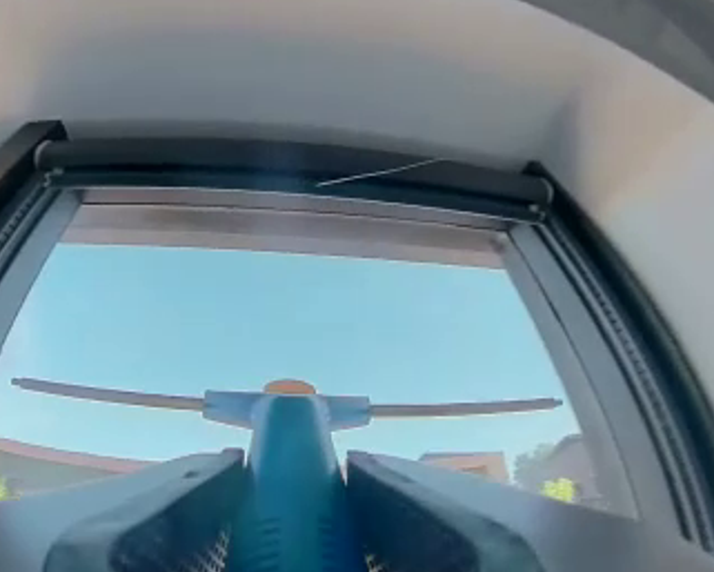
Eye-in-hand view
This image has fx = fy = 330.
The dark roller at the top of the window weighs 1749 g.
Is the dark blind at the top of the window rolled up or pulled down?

Rolled up

is the camera less than 40 cm away from the point at [227, 317]
Answer yes or no.

no

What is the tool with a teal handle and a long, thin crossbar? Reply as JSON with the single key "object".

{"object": "squeegee"}

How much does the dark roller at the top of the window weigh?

The dark roller weighs 1749 g.

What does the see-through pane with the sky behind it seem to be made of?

Glass

